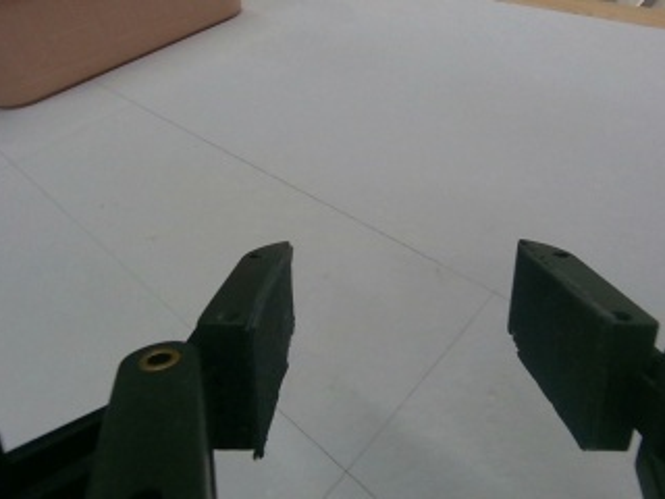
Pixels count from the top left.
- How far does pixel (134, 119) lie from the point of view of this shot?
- 13.1 in
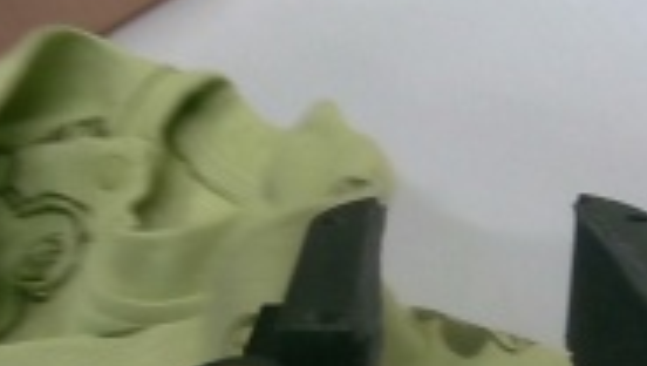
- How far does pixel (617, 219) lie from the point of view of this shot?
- 3.6 in
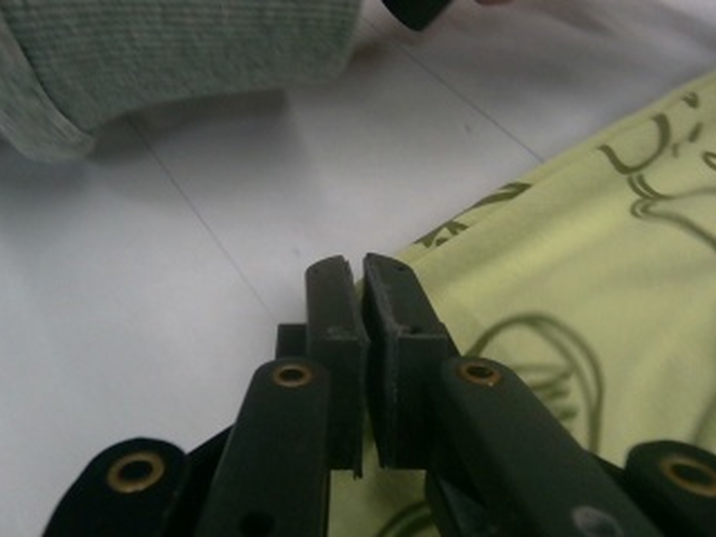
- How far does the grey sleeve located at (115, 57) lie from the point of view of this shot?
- 4.5 in
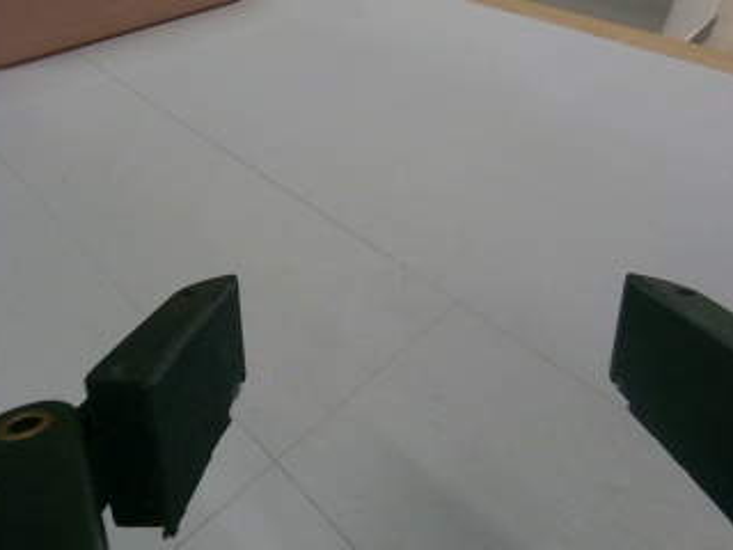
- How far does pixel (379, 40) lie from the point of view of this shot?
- 15.5 in
